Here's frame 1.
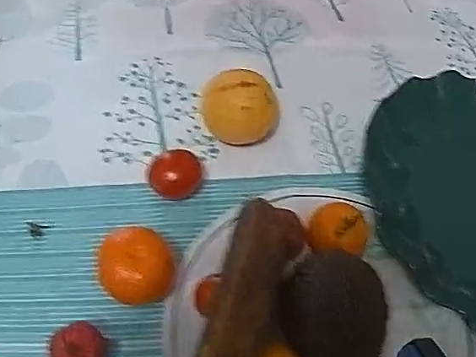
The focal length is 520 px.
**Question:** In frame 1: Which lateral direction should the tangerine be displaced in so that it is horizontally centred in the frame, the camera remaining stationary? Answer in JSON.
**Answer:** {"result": "right"}

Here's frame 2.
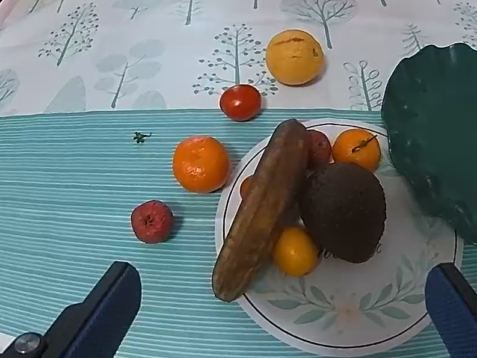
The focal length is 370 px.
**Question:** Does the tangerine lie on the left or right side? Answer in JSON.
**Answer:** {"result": "right"}

